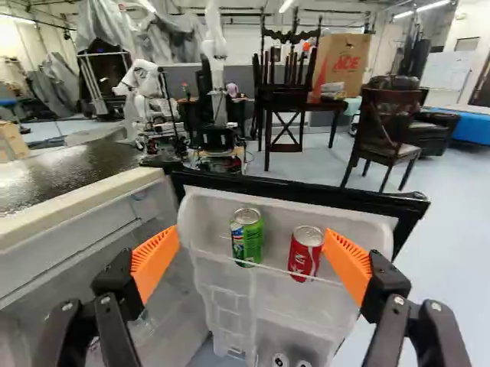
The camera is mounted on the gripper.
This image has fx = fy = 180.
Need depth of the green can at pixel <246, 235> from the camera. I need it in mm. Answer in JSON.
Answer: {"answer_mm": 327}
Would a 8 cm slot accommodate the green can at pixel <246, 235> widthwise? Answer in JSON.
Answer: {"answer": true}
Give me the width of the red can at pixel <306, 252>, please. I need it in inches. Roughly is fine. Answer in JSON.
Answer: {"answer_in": 2}
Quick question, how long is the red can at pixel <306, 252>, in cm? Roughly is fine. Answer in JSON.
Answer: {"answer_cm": 11}
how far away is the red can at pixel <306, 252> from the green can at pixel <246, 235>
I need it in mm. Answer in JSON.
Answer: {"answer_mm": 105}
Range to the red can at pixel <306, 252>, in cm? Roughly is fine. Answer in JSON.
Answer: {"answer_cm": 30}
